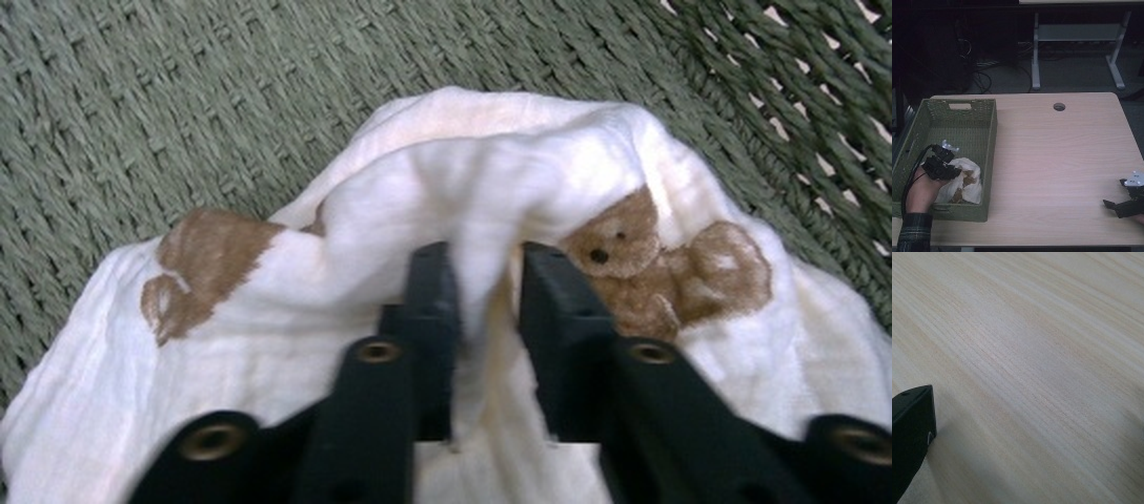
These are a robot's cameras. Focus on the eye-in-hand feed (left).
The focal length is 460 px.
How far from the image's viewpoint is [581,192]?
94mm

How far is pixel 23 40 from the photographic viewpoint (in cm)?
16.7

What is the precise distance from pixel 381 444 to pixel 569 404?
3.7 centimetres

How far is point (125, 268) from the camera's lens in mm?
127

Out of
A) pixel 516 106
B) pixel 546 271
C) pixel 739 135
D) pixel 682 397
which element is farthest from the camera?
pixel 739 135

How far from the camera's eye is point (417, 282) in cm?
8.6

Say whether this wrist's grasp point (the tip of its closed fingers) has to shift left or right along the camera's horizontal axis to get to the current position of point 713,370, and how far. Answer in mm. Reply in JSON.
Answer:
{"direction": "right", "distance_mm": 50}

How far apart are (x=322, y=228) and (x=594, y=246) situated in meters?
0.061

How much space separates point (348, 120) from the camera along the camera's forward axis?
15.6 centimetres

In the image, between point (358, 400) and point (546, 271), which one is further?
point (546, 271)

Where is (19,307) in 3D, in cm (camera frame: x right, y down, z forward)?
(-14.1, 1.8, 15.0)

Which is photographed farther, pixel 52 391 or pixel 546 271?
pixel 52 391

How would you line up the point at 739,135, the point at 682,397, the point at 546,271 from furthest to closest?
1. the point at 739,135
2. the point at 546,271
3. the point at 682,397

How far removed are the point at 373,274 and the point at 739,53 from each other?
12.1cm

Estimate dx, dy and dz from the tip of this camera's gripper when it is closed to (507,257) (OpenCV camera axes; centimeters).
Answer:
(0.4, -0.6, -1.5)

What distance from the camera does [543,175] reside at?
0.092m

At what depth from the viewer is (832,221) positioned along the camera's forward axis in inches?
5.28

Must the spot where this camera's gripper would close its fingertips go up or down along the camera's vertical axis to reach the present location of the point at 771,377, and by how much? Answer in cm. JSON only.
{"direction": "down", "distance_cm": 1.9}

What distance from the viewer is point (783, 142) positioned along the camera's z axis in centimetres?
13.4

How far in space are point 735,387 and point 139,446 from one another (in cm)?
13.9

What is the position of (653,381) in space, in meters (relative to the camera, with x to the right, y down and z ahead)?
(0.029, 0.018, 0.063)

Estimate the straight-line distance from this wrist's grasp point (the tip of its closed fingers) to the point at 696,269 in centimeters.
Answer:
5.6

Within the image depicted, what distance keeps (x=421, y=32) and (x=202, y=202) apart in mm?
96

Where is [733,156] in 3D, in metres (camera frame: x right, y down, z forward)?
(0.091, -0.030, 0.144)

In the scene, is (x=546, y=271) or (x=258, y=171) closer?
(x=546, y=271)

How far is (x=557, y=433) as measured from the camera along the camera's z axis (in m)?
0.078

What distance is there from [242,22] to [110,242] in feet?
0.297
